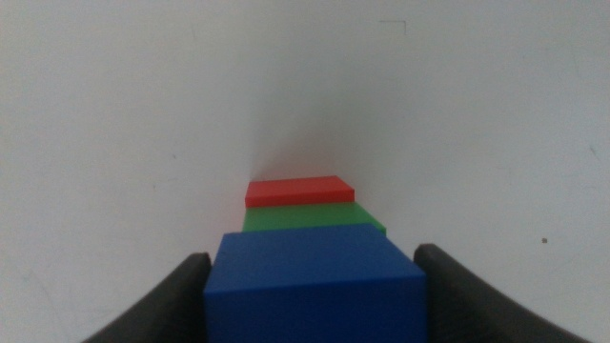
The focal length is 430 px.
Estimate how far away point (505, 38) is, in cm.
25.1
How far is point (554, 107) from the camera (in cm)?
25.8
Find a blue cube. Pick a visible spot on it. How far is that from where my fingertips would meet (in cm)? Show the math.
Where the fingertips would meet: at (318, 283), depth ≈ 11.9 cm
Blue cube: at (310, 285), depth ≈ 10.6 cm
Forward = object depth − fingertip depth = 10.6 − 11.9 = -1.3 cm
Right of the fingertips ≈ -0.3 cm
Down from the fingertips ≈ -0.3 cm
Total distance = √(forward² + right² + down²) = √((-1.3)² + (-0.3)² + (-0.3)²) = 1.4 cm
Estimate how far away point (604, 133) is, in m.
0.263
